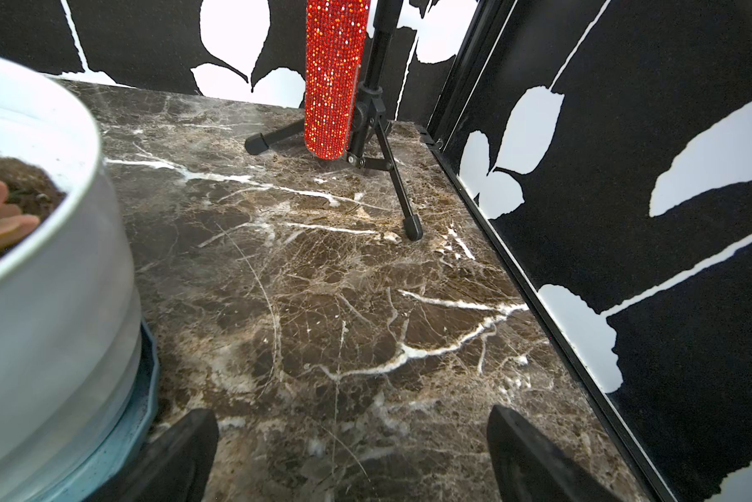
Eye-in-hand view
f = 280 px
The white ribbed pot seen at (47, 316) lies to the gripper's left.
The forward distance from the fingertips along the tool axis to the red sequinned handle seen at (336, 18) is 14.2 centimetres.
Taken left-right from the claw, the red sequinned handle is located 0.8 centimetres left.
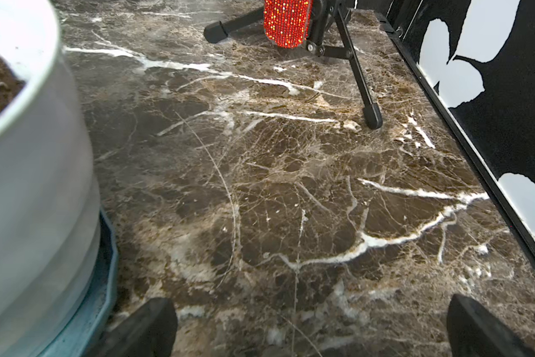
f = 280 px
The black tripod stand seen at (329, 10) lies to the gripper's right.
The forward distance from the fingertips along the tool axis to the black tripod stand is 21.8 centimetres.
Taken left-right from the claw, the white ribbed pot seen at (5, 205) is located 7.0 centimetres left.
